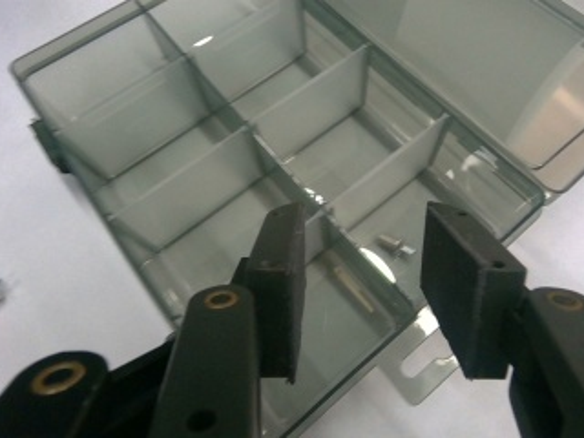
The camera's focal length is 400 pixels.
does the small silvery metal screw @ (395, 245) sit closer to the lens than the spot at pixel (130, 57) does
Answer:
Yes.
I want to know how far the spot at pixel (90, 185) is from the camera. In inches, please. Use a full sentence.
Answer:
The spot at pixel (90, 185) appears at a camera distance of 6.7in.
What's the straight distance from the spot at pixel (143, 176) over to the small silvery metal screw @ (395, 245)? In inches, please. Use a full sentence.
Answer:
The Euclidean distance from the spot at pixel (143, 176) to the small silvery metal screw @ (395, 245) measures 5.0in.
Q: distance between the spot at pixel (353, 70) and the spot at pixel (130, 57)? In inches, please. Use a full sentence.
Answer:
A string stretched from the spot at pixel (353, 70) to the spot at pixel (130, 57) would measure 5.4in.
